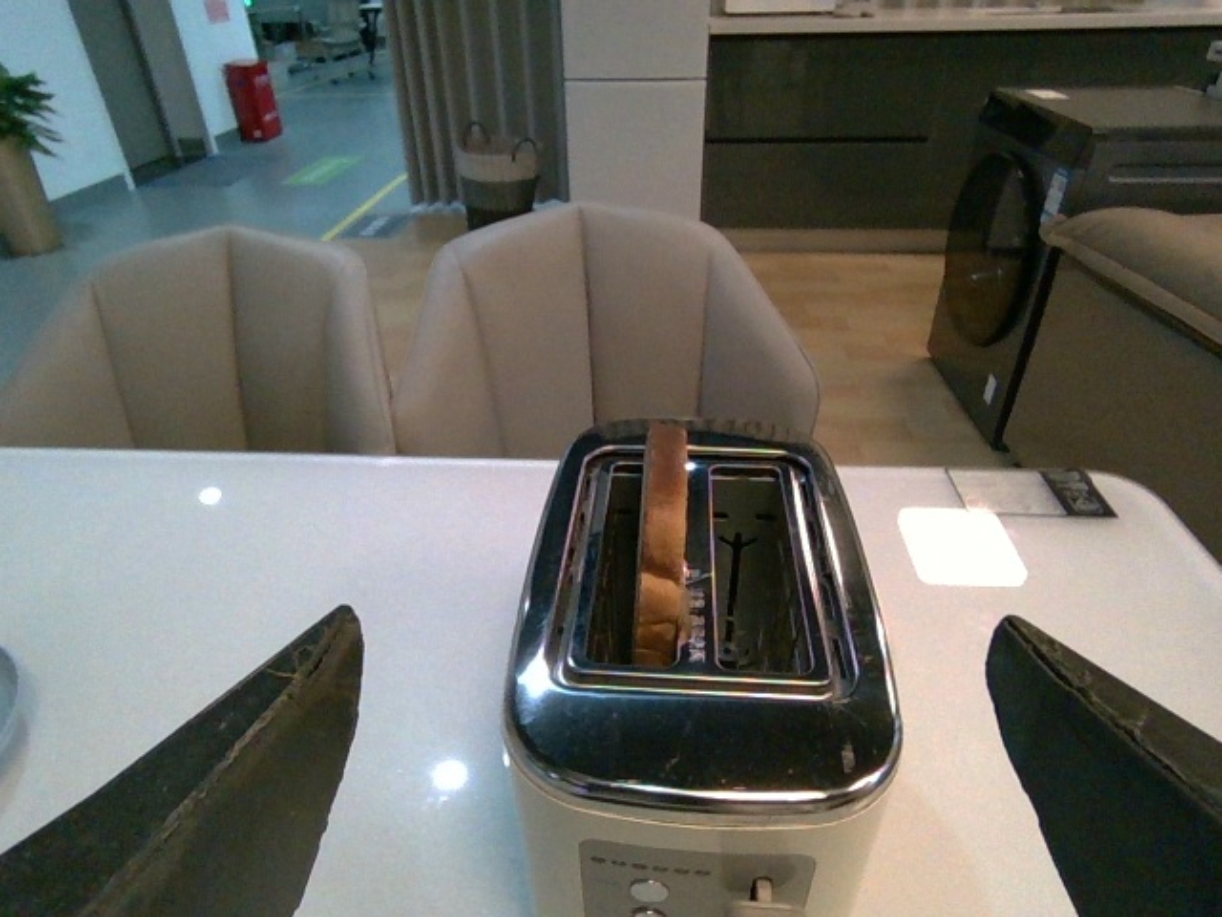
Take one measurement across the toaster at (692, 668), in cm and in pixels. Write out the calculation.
Actual size ≈ 14.8 cm
Edges: (508, 668), (890, 668)
Size in pixels = 890 − 508 = 382 px
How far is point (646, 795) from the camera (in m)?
0.254
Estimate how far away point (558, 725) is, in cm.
27.5
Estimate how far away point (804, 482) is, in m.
0.399
